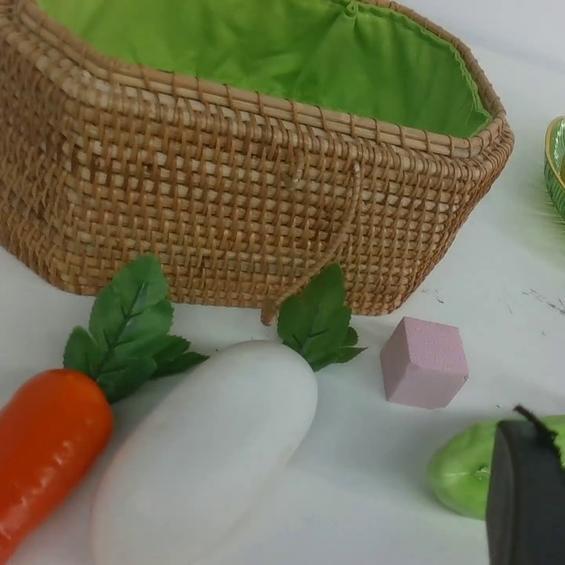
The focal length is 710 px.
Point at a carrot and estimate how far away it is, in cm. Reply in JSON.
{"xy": [41, 444], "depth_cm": 26.2}
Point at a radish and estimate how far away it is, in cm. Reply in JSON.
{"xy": [205, 452], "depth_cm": 27.4}
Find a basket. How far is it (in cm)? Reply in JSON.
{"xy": [195, 171], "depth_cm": 31.7}
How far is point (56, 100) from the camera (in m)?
0.290
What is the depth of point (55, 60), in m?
0.288
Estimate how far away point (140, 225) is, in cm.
33.3
